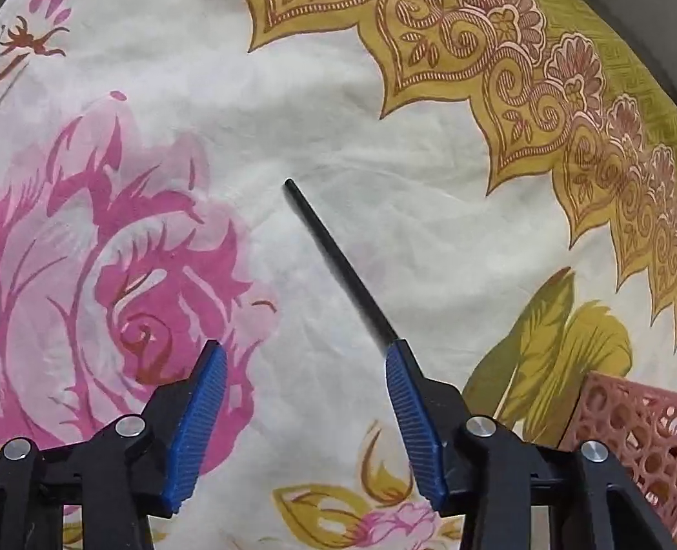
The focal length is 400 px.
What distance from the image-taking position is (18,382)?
11.5 centimetres

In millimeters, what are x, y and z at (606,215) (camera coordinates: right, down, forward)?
(160, -33, 196)

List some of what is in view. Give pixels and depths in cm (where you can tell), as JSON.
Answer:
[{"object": "holder", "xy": [646, 441]}, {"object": "thin black chopstick", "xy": [340, 263], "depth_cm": 15.0}, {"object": "floral cotton tablecloth", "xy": [324, 90], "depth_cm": 14.3}]

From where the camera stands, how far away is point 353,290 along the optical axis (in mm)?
152

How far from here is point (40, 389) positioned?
118 millimetres

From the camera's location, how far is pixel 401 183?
0.155 m

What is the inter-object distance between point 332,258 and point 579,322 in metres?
0.149

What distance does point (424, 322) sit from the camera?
162 mm

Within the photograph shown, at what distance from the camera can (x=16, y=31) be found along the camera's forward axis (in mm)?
102

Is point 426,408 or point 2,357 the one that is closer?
point 426,408

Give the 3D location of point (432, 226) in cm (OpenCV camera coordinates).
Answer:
(3.9, -1.9, 16.0)

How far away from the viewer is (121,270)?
126 millimetres

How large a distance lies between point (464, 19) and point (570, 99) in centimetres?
7.7

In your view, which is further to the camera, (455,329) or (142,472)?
(455,329)

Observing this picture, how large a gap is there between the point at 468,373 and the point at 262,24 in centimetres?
17.4

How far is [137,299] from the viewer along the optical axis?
0.422 feet

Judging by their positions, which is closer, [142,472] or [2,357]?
[142,472]

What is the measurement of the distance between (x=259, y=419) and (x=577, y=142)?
211mm
